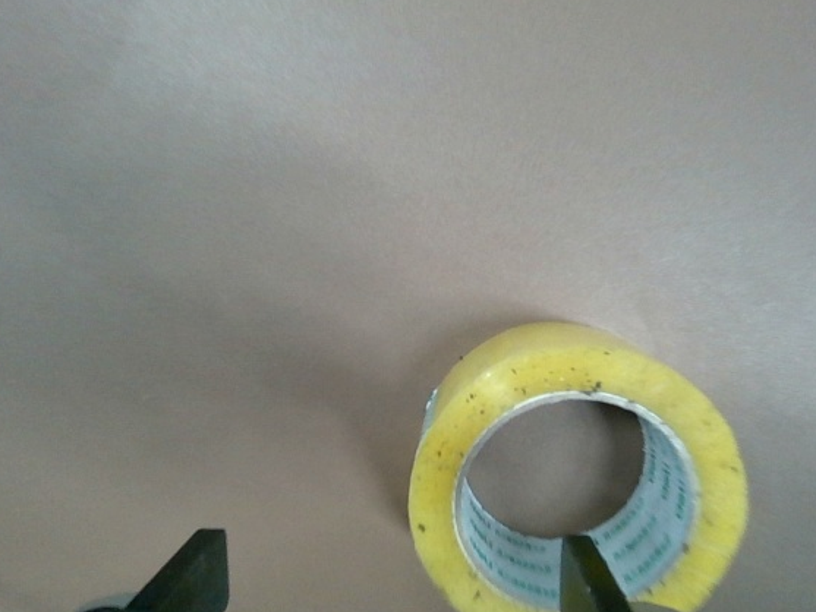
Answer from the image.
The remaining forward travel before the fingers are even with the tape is 22 mm.
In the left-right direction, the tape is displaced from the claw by 89 mm to the right.
